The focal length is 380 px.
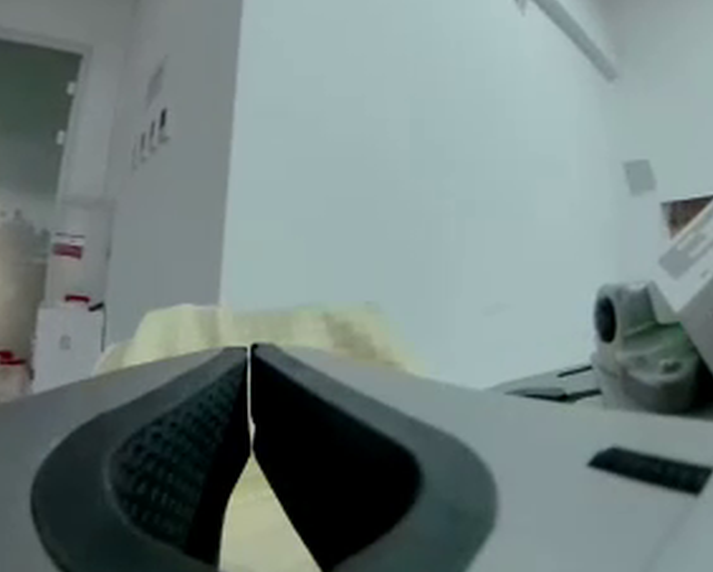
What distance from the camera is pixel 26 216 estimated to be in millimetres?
1630

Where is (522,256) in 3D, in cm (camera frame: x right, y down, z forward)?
(43.4, -6.1, 102.3)

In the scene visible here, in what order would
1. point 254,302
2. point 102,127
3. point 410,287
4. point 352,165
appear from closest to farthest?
1. point 254,302
2. point 352,165
3. point 410,287
4. point 102,127

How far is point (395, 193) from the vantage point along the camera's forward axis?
2.248 ft

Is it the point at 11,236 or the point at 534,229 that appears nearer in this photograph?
the point at 534,229

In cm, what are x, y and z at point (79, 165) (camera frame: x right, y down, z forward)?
(-160.2, -63.2, 175.3)

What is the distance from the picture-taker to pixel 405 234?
70.8 centimetres

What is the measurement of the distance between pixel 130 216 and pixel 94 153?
1.22 metres

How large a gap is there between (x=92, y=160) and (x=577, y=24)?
2.68m

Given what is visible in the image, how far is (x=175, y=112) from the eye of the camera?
2.289 feet

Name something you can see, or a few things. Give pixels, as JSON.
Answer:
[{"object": "small wall signs", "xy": [150, 135]}]

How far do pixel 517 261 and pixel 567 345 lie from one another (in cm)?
48.9

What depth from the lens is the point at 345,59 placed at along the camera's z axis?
1.932ft

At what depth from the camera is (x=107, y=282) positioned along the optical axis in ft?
4.69

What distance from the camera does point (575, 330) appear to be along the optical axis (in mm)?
1341

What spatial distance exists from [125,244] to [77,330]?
0.52 m

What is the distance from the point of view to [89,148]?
1.77 meters

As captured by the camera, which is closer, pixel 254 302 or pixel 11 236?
pixel 254 302
